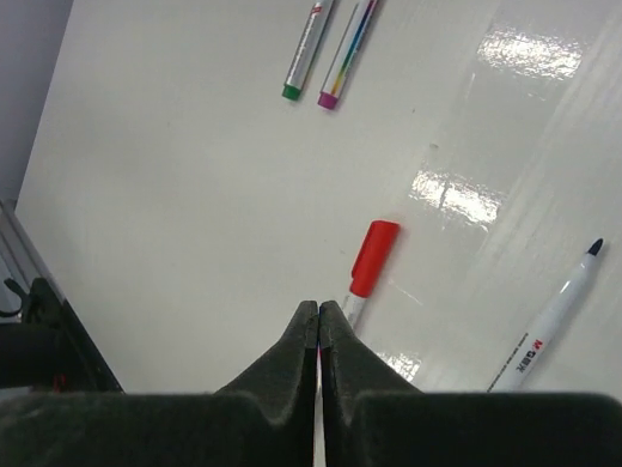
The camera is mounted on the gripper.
Along the camera's viewing axis, the spot at pixel (369, 126) is 26.1 cm out.
As for the green-tipped pen at (317, 25) and the spot at pixel (273, 395), the farther away is the green-tipped pen at (317, 25).
The distance from the green-tipped pen at (317, 25) to the tabletop at (195, 182) is 14.7 cm.
Between the tabletop at (195, 182) and the red-capped pen at (367, 262), the one that comes first in depth is the red-capped pen.
The magenta-tipped pen at (357, 32) lies at roughly 26.6 cm from the camera.
Given the dark-tipped pen at (548, 325) and the spot at pixel (8, 162), the farther one from the lens is the spot at pixel (8, 162).
